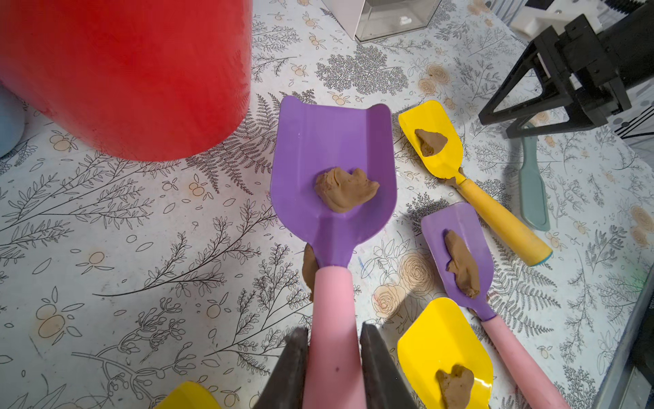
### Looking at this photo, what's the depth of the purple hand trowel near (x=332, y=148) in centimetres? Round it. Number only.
15

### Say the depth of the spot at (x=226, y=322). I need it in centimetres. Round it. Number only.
17

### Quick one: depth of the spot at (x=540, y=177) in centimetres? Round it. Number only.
30

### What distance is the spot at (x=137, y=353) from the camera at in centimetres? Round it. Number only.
15

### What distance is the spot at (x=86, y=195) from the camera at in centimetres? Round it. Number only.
18

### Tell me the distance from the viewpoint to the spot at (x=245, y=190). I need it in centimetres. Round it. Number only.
21

